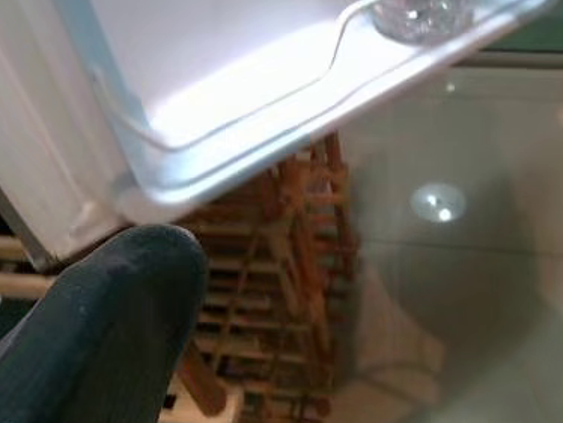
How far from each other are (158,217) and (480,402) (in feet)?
2.495

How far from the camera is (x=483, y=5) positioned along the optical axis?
1.181ft

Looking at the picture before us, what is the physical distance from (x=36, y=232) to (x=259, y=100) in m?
0.131

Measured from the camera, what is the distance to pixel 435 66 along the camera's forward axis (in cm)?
34.1

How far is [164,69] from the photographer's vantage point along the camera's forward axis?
31.9cm

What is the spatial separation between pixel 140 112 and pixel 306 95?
0.278 ft

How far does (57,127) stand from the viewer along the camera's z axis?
0.268m

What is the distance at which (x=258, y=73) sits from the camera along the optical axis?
340mm

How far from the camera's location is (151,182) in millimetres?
286

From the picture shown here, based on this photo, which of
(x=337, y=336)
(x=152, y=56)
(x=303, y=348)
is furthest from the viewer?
(x=337, y=336)

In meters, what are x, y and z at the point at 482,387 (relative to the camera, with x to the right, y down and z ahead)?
(0.306, 0.269, 0.913)

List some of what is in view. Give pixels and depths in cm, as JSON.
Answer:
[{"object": "bottom door rack", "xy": [349, 80], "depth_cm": 32.6}]

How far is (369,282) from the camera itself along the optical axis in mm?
1082

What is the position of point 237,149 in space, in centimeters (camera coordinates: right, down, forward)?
(-2.1, -3.0, 30.3)

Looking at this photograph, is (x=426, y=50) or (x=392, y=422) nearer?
(x=426, y=50)

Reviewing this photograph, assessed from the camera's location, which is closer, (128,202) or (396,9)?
(128,202)

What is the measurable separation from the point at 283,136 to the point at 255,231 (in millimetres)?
330

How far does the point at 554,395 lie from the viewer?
88.8cm
